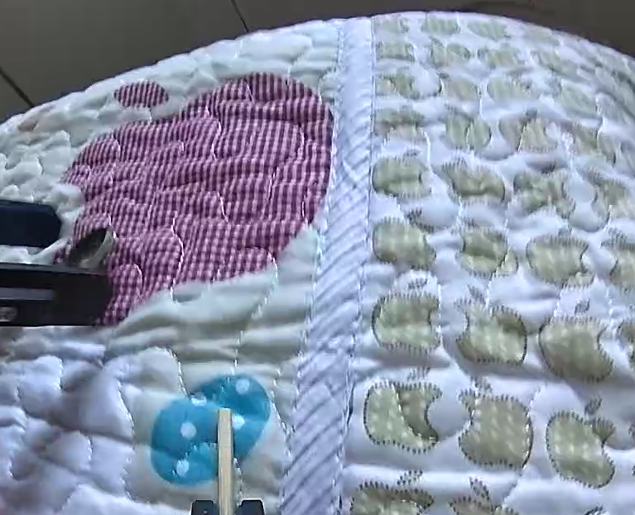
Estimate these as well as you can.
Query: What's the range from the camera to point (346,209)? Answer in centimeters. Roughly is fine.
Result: 16 cm.
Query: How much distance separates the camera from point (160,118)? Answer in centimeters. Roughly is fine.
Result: 22 cm.
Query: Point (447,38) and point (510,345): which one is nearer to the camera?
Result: Point (510,345).
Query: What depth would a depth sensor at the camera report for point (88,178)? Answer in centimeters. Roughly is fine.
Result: 21 cm.
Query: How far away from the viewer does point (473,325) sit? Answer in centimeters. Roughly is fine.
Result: 13 cm.
